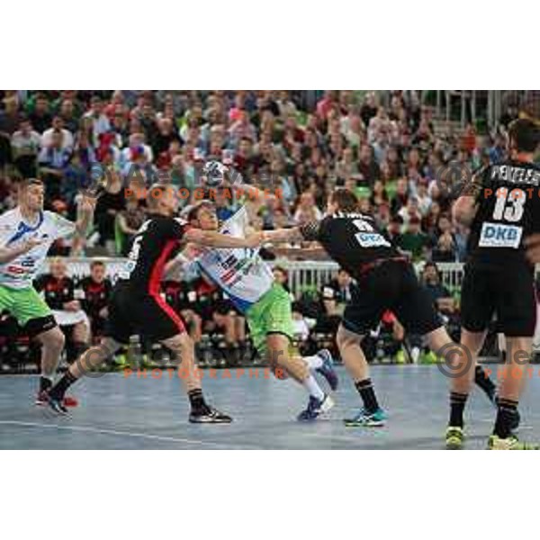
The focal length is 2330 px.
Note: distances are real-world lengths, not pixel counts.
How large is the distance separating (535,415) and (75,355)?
1037 centimetres

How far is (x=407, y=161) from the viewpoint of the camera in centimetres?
3994

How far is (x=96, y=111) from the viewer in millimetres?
35000

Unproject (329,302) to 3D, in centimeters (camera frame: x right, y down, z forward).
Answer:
(82, 45, 3200)

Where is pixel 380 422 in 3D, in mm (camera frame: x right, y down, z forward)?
(875, 1211, 18516)

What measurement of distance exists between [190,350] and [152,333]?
40 cm

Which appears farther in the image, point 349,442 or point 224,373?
point 224,373

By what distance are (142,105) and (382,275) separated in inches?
726

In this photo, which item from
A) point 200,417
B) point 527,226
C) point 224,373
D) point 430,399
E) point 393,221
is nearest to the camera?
point 527,226

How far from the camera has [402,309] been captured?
18125 millimetres

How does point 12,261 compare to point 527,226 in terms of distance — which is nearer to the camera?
point 527,226

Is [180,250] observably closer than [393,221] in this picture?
Yes

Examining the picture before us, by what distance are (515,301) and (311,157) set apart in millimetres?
21723

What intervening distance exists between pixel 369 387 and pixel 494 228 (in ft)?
10.0

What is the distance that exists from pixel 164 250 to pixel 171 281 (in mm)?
11606

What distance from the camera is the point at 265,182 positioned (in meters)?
34.9

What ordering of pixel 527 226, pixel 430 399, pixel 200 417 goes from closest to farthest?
pixel 527 226
pixel 200 417
pixel 430 399

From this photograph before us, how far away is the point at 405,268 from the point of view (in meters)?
18.1

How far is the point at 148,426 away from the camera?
18.8 m

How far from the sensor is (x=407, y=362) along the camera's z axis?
32.8 m

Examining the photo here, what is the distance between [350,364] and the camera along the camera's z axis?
18.2 m

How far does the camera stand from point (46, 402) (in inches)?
837

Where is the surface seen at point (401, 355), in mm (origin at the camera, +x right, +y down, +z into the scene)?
(1856, 1210, 32844)
